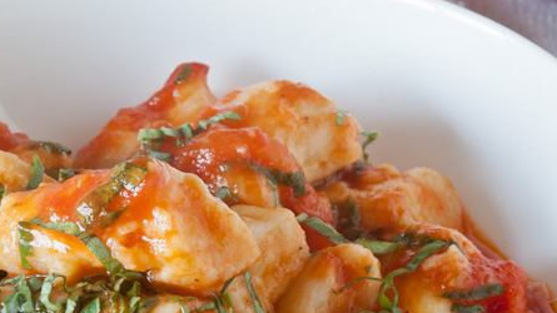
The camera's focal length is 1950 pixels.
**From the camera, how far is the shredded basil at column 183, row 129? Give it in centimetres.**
36.2 centimetres or so.

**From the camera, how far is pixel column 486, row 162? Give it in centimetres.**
38.7 centimetres or so.

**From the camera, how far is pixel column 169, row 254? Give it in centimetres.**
31.7 centimetres or so.

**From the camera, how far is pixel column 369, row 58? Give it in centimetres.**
40.2 centimetres or so.

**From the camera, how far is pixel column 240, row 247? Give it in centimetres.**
32.5 centimetres or so.

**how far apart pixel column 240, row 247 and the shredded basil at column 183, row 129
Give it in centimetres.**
Somewhere around 4.3 centimetres.

